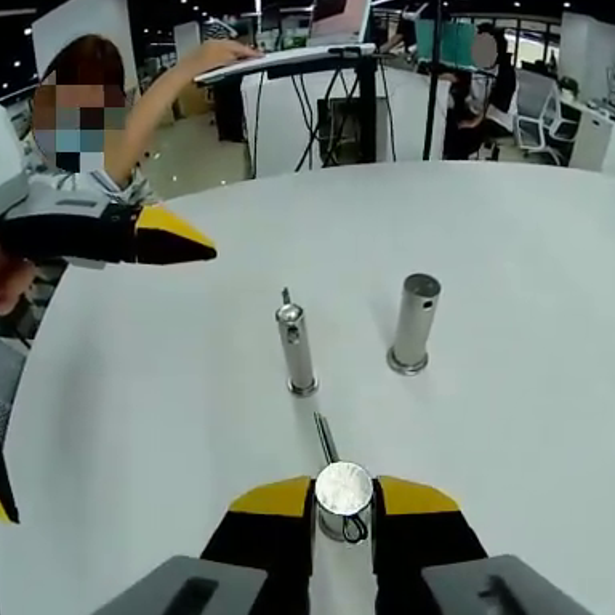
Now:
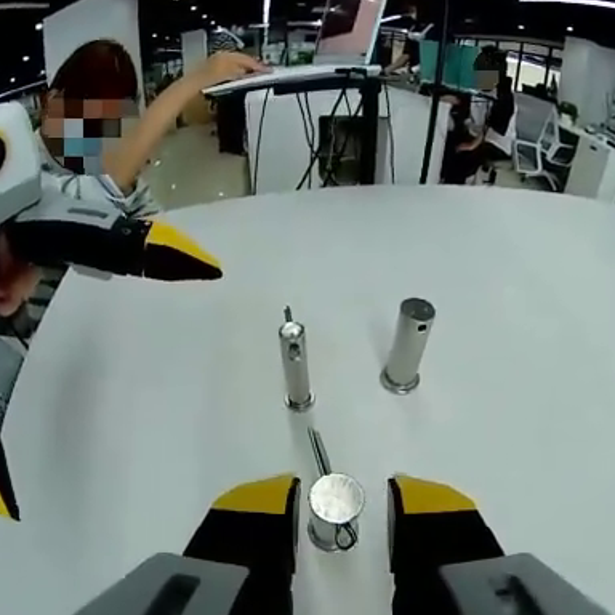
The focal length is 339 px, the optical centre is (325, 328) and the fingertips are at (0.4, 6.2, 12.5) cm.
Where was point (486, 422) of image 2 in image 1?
[494, 400]
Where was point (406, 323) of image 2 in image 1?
[411, 301]
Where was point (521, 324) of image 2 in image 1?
[528, 299]
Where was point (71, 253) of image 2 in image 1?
[63, 246]
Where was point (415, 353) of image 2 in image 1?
[421, 331]
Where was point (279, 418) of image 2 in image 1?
[282, 404]
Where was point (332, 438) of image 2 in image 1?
[338, 423]
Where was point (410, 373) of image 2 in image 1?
[418, 353]
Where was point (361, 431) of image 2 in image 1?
[367, 414]
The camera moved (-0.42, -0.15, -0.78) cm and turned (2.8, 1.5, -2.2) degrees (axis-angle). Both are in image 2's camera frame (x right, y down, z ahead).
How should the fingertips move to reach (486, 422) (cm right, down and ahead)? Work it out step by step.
In image 1: (494, 400)
Lens distortion: too large to triangulate
Estimated depth ≈ 20.1 cm
Right of the camera ≈ 10.7 cm
Down from the camera ≈ 6.2 cm
Offset = (right, down, depth) − fingertips = (10.7, 6.2, 20.1) − (0.4, 6.2, 12.5) = (10.3, 0.0, 7.6) cm
Would closing now pinch that exact spot? no
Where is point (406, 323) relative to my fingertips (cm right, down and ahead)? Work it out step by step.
In image 1: (411, 301)
Lens distortion: small
With the camera's turn undone = (411, 301) rotated by (-2.8, -1.5, 2.2) degrees = (402, 321)
Parallax in x = 402 − 406 = -4 px, too small to triangulate
Estimated depth ≈ 18.2 cm
Right of the camera ≈ 4.5 cm
Down from the camera ≈ -0.3 cm
Offset = (right, down, depth) − fingertips = (4.5, -0.3, 18.2) − (0.4, 6.2, 12.5) = (4.1, -6.5, 5.7) cm
Would closing now pinch that exact spot? no
